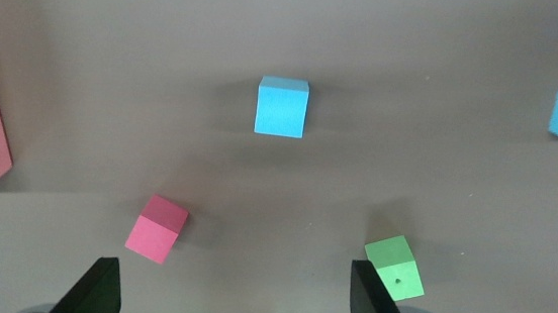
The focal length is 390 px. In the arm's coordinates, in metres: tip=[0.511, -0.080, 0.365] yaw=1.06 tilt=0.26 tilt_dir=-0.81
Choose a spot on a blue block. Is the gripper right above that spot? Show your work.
Blue block: pixel (282, 101)
Where the gripper would land: (274, 80)
Error right in the image ≈ 0.011 m
Error up in the image ≈ -0.019 m
Image right, in the arm's axes = (cos(yaw), sin(yaw)) = (cos(1.06), sin(1.06)) = (0.489, 0.872)
Image up, in the arm's axes = (-sin(yaw), cos(yaw)) = (-0.872, 0.489)
Move = error right × image right + error up × image up = 0.011 × (0.489, 0.872) + (-0.019) × (-0.872, 0.489) = (0.022, 0.000) m
Goal = tip + move = (0.511, -0.080) + (0.022, 0.000) = (0.533, -0.080) m
Distance to move = √(0.022² + 0.000²) = 0.022 m
Lined up (within 0.02 m)? 0.022 ≥ 0.02, so no
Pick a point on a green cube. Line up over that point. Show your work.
Green cube: pixel (390, 254)
Where the gripper would land: (274, 80)
Error right in the image ≈ 0.161 m
Error up in the image ≈ -0.252 m
Image right, in the arm's axes = (cos(yaw), sin(yaw)) = (cos(1.06), sin(1.06)) = (0.489, 0.872)
Image up, in the arm's axes = (-sin(yaw), cos(yaw)) = (-0.872, 0.489)
Move = error right × image right + error up × image up = 0.161 × (0.489, 0.872) + (-0.252) × (-0.872, 0.489) = (0.298, 0.017) m
Goal = tip + move = (0.511, -0.080) + (0.298, 0.017) = (0.809, -0.063) m
Distance to move = √(0.298² + 0.017²) = 0.298 m
Lined up before the move (within 0.02 m)? 0.298 ≥ 0.02, so no
